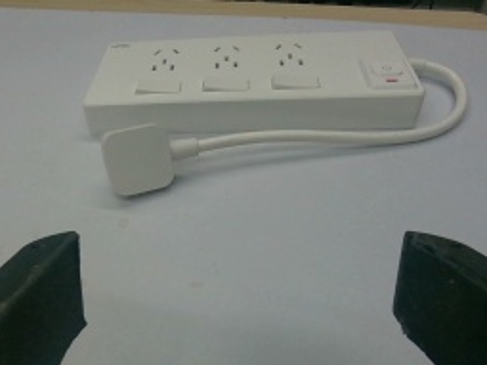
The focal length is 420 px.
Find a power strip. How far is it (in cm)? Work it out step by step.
Position in the image: (314, 81)
Edge pixels: (90, 86), (416, 80)
Size in pixels = √((416 − 90)² + (86 − 80)²) = 326 px
Actual size ≈ 20.9 cm
Depth = focal length × actual size ÷ size in pixels = 420 × 20.9 ÷ 326 = 26.9 cm
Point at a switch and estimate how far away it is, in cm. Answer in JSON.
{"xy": [283, 81], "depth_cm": 26.2}
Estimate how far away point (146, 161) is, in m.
0.23
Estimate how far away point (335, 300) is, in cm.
18.7
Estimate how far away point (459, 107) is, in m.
0.26
